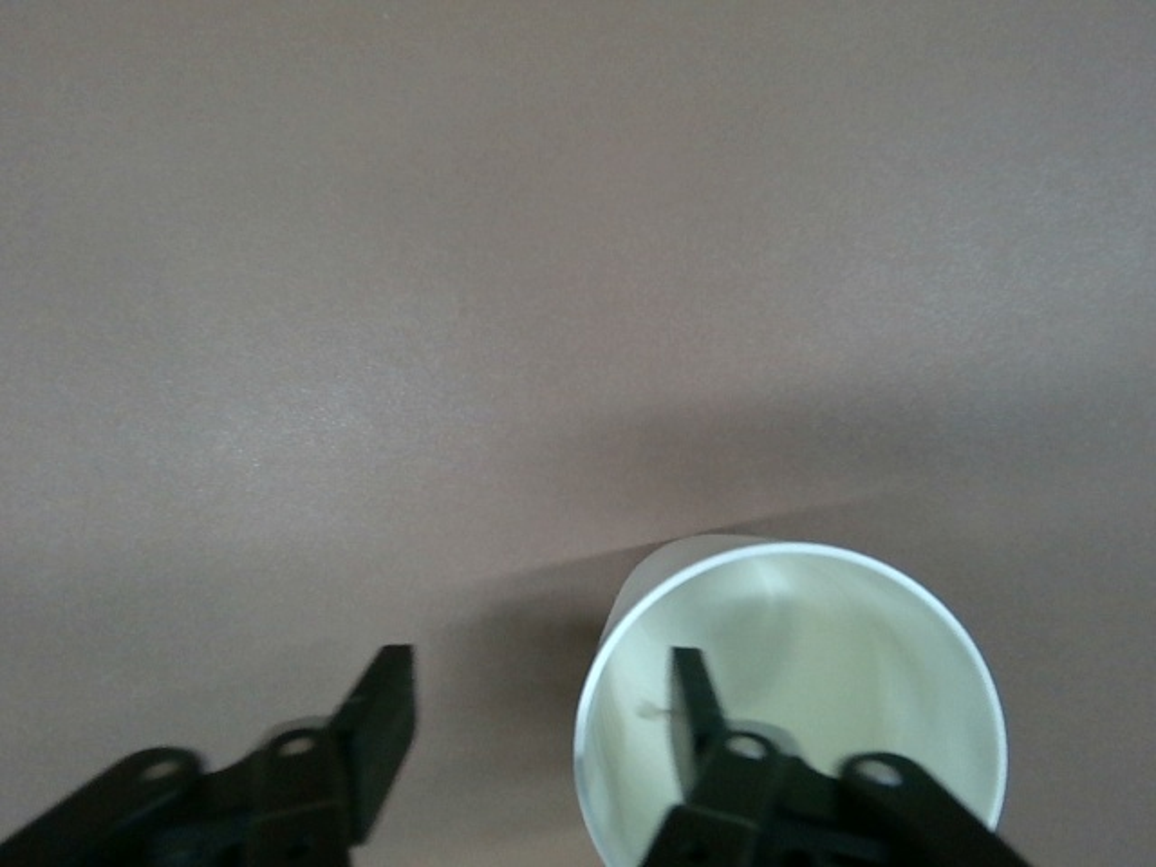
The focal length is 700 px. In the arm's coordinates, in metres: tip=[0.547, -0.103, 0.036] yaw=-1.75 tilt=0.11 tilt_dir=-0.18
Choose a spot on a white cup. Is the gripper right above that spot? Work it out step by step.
White cup: pixel (828, 649)
Spot straight below the gripper: (549, 655)
Offset right in the picture ≈ 0.077 m
Offset up in the picture ≈ 0.005 m
Picture right, in the arm's axes = (cos(yaw), sin(yaw)) = (cos(-1.75), sin(-1.75)) = (-0.178, -0.984)
Picture up, in the arm's axes = (-sin(yaw), cos(yaw)) = (0.984, -0.178)
Move = offset right * picture right + offset up * picture up = 0.077 * (-0.178, -0.984) + 0.005 * (0.984, -0.178) = (-0.009, -0.077) m
Goal = tip + move = (0.547, -0.103) + (-0.009, -0.077) = (0.538, -0.180) m
Length of the move = sqrt((-0.009)^2 + (-0.077)^2) = 0.078 m
Lined up (within 0.02 m)? 0.078 >= 0.02, so no
